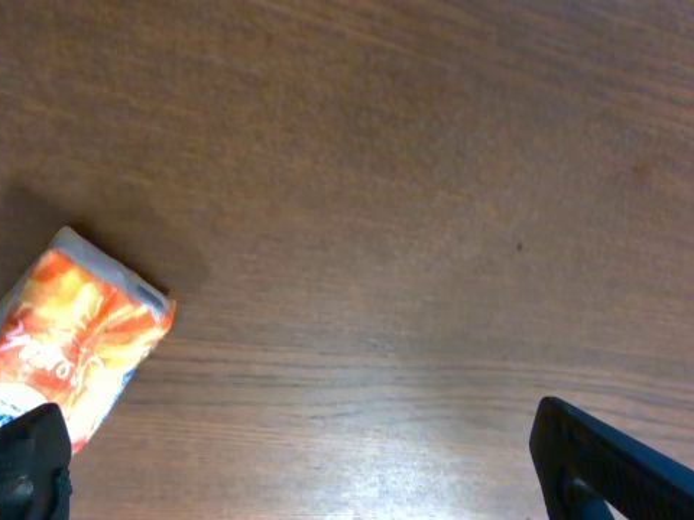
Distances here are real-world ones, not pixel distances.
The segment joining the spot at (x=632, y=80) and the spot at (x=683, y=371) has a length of 17.4 cm.
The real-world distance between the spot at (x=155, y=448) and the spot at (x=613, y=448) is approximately 18.9 cm.
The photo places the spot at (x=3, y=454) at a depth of 7.0 cm.
